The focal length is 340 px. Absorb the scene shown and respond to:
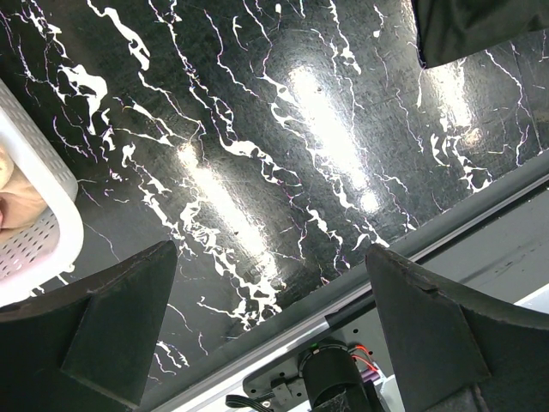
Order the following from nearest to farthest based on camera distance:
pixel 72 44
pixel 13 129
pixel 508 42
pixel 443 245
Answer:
pixel 13 129 < pixel 72 44 < pixel 508 42 < pixel 443 245

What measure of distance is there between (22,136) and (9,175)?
0.02 m

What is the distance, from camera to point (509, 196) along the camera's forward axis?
372mm

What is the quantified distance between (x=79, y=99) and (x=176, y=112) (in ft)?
0.27

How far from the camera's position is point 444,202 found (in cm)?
35.8

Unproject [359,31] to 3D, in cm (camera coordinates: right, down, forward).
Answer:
(7.5, -15.8, 29.5)

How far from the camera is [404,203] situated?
0.35 m

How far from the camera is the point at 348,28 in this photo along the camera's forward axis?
0.962 feet

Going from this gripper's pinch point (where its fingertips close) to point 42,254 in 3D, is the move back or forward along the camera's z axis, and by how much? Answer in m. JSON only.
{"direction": "forward", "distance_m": 0.075}

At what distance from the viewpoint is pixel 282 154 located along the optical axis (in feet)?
1.05

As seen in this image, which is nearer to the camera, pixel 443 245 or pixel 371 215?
pixel 371 215

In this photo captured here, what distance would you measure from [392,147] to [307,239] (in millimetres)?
126

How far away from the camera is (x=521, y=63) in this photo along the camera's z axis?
32.2 centimetres

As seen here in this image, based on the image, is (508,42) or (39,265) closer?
(39,265)

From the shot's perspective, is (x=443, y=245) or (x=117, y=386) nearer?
(x=117, y=386)

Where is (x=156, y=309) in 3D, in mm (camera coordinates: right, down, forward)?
(-45, 38, 125)

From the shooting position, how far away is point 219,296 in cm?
35.9

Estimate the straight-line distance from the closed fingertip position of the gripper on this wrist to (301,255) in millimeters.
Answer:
211

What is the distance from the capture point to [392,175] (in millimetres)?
341

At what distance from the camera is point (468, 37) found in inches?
11.89

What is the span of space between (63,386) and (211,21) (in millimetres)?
285

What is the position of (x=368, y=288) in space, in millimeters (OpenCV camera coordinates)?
(109, 94, 393)

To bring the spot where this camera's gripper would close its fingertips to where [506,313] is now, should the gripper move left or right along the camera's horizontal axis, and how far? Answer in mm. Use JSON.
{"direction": "right", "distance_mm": 54}

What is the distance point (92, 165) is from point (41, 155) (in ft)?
0.20

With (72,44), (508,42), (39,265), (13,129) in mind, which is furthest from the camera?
(508,42)

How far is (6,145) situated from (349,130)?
0.866 ft

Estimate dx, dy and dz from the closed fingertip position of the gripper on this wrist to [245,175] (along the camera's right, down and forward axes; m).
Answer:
(-0.027, -0.052, 0.173)
